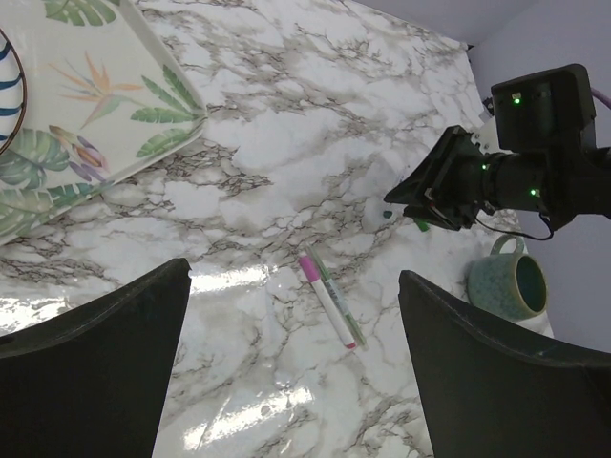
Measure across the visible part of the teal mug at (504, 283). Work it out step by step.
True size ≈ 10.4 cm
Endpoints: (487, 256), (526, 317)
Size in pixels = √((526 − 487)² + (317 − 256)²) = 72 px
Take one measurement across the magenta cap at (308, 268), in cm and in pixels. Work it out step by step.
True size ≈ 3.4 cm
Endpoints: (302, 255), (315, 281)
Size in pixels = √((315 − 302)² + (281 − 255)²) = 29 px
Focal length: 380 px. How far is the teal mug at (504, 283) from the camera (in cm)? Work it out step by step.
Depth = focal length × true size ÷ size in pixels = 380 × 10.4 ÷ 72 = 54.9 cm
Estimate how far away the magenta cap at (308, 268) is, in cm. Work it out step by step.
Depth = focal length × true size ÷ size in pixels = 380 × 3.4 ÷ 29 = 44.6 cm
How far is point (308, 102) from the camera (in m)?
0.516
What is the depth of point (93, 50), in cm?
36.6
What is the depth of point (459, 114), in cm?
73.2
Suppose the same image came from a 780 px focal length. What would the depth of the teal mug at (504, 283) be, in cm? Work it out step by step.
Depth = focal length × true size ÷ size in pixels = 780 × 10.4 ÷ 72 = 112.7 cm
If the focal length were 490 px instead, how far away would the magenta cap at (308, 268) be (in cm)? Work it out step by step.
Depth = focal length × true size ÷ size in pixels = 490 × 3.4 ÷ 29 = 57.4 cm
